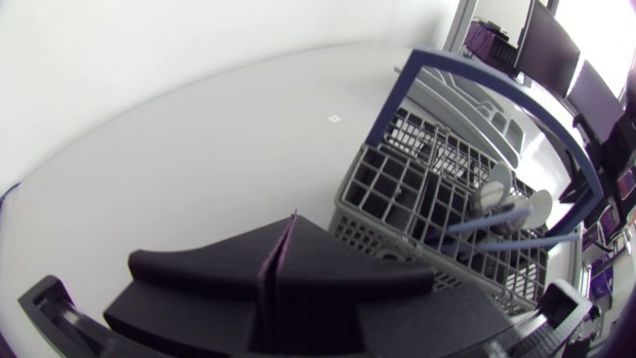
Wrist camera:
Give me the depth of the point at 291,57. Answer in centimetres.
~52.8 cm
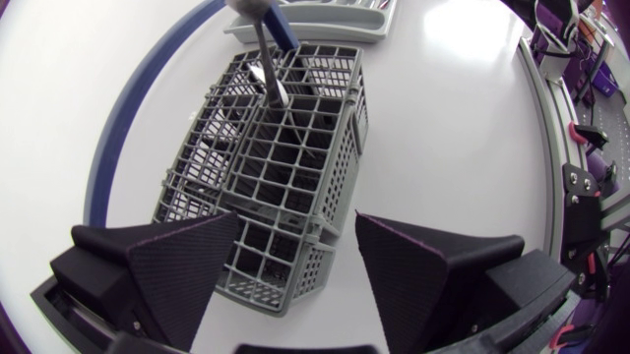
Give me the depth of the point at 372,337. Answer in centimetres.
~17.1 cm
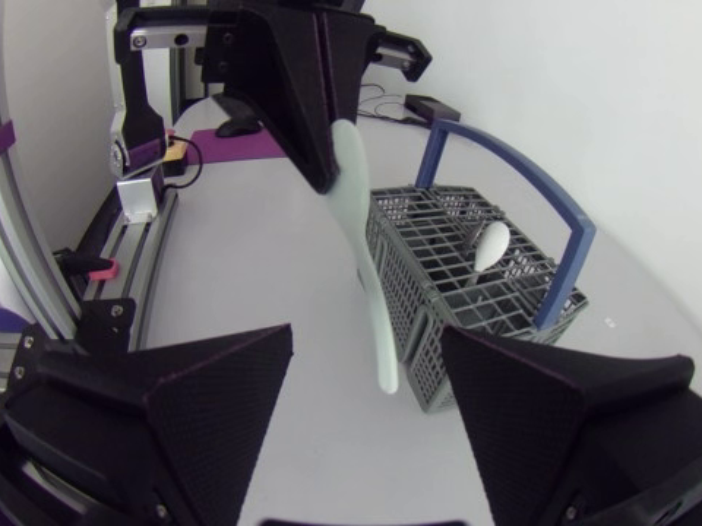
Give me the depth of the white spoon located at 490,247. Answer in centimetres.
~24.6 cm
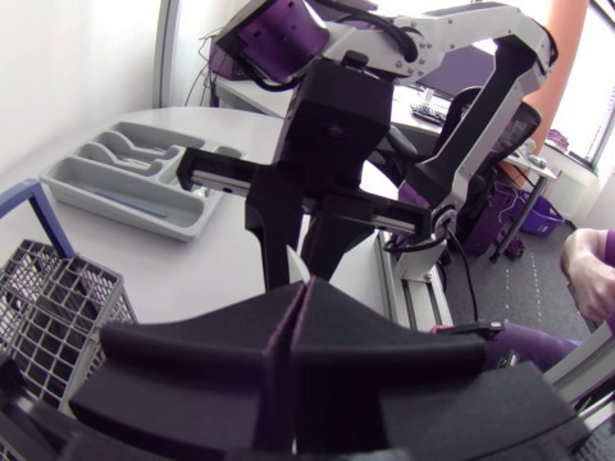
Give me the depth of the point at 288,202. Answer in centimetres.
~15.0 cm
